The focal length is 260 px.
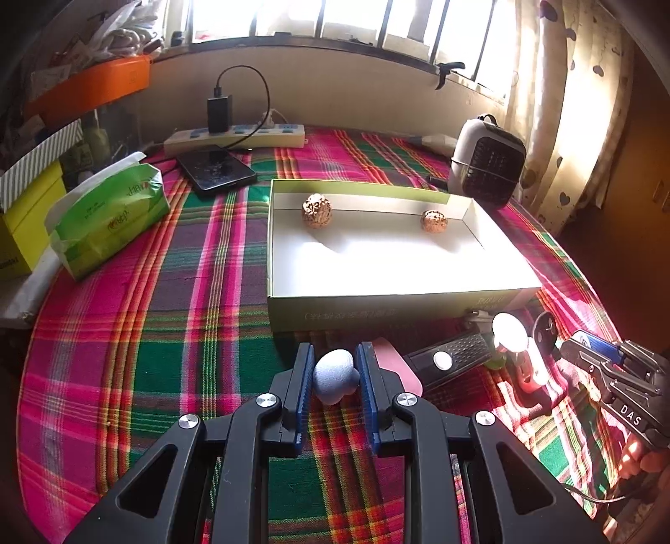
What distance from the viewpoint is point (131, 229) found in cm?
18.9

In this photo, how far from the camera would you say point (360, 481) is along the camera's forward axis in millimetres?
110

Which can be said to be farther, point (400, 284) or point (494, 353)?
point (400, 284)

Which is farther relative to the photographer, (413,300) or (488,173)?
(488,173)

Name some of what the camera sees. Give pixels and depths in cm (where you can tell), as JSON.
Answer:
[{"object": "green tissue pack", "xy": [109, 218]}, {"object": "orange tray", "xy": [92, 85]}, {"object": "open box", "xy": [393, 301], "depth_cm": 15.8}]

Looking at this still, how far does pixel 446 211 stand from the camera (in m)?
0.290

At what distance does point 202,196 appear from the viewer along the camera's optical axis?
258 millimetres

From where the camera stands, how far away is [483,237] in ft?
0.876

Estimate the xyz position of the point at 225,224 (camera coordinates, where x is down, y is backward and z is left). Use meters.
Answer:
(-0.058, -0.230, 0.106)

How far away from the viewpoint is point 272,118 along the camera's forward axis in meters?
0.412

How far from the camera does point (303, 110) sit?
477 millimetres

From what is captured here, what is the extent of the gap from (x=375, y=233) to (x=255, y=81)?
0.456 metres

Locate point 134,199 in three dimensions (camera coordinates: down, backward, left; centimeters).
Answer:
(-8.2, -18.5, 19.4)

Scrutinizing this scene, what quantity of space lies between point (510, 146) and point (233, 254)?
1.260 feet

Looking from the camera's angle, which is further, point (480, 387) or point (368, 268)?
point (368, 268)

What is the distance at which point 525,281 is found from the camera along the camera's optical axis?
204mm

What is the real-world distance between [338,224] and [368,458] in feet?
0.670

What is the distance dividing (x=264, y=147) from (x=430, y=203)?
284mm
